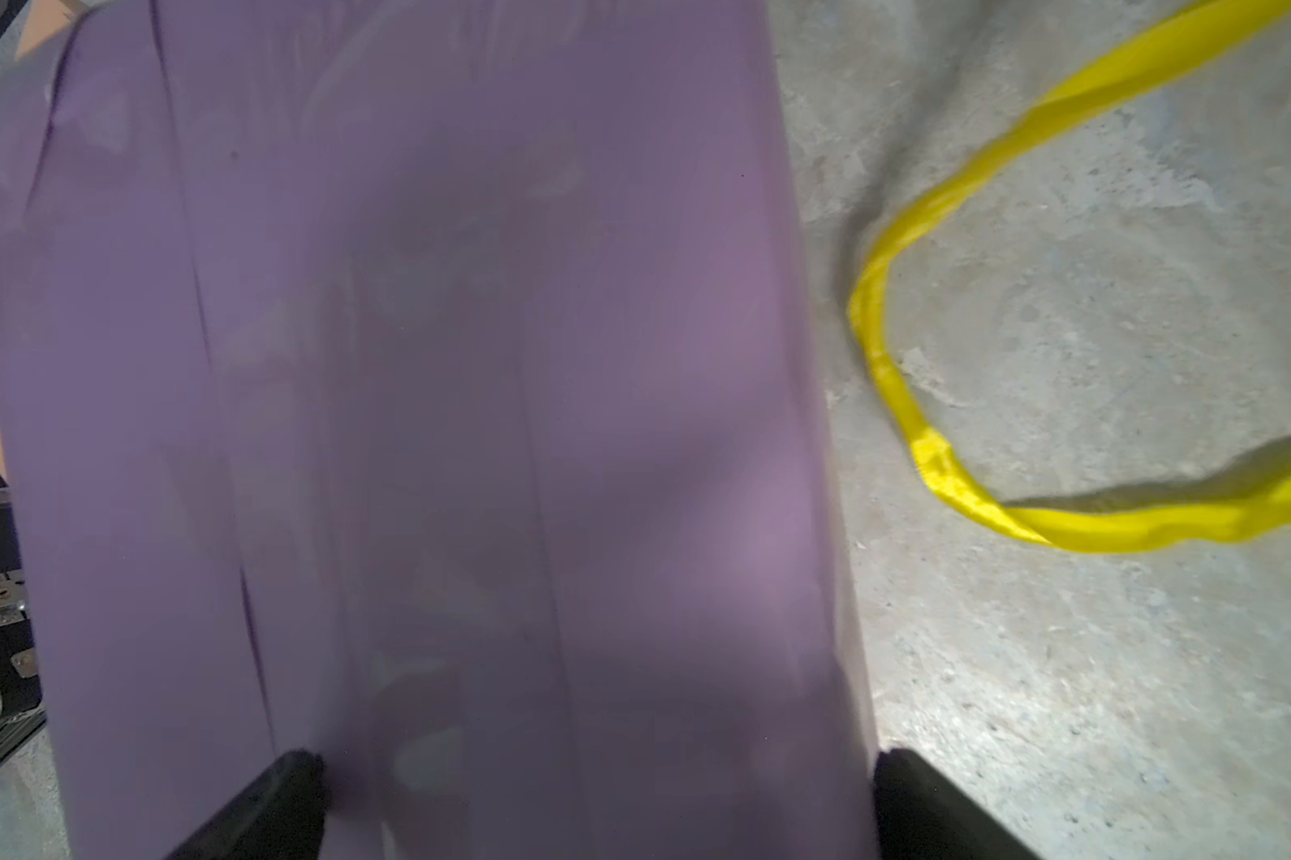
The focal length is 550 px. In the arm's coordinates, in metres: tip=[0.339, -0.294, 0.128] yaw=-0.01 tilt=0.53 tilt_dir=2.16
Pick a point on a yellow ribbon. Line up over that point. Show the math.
Yellow ribbon: pixel (1206, 39)
Spot straight below the gripper: (593, 769)
Offset right in the image ~ 0.142 m
Offset up in the image ~ 0.156 m
Image right, in the arm's axes = (cos(yaw), sin(yaw)) = (cos(-0.01), sin(-0.01)) = (1.000, -0.010)
Image up, in the arm's axes = (-sin(yaw), cos(yaw)) = (0.010, 1.000)
Move = offset right * image right + offset up * image up = 0.142 * (1.000, -0.010) + 0.156 * (0.010, 1.000) = (0.144, 0.155) m
Goal = tip + move = (0.339, -0.294) + (0.144, 0.155) = (0.483, -0.139) m
Length of the move = sqrt(0.144**2 + 0.155**2) = 0.212 m
Lined up to begin with (within 0.02 m)? 0.212 >= 0.02, so no
